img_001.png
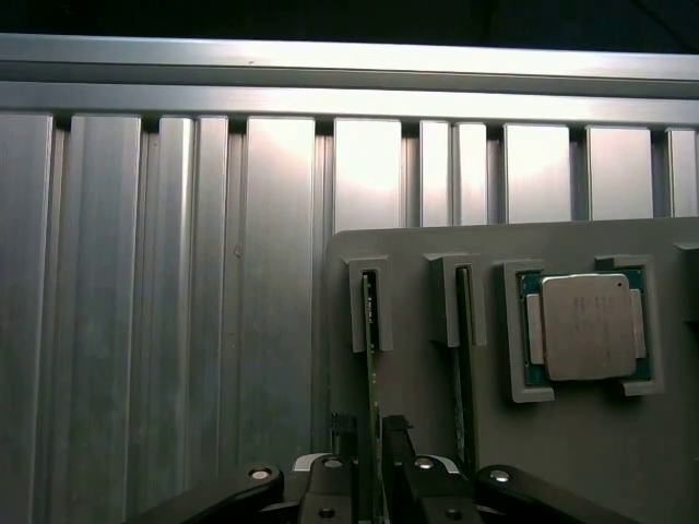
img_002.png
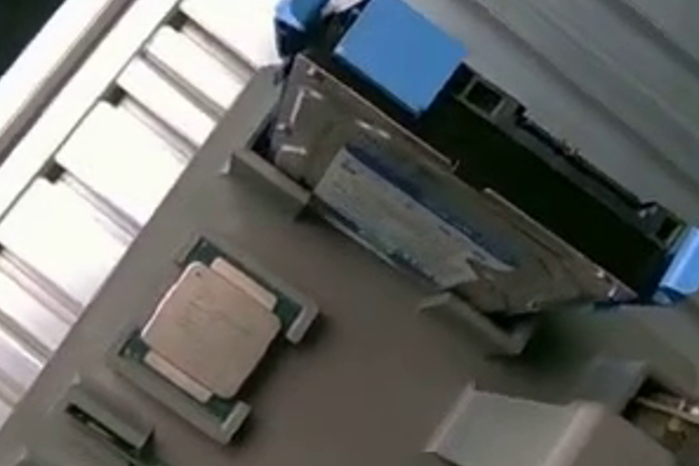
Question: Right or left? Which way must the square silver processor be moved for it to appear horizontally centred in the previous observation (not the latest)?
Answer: Left

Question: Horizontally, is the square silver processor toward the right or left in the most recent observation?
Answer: Left

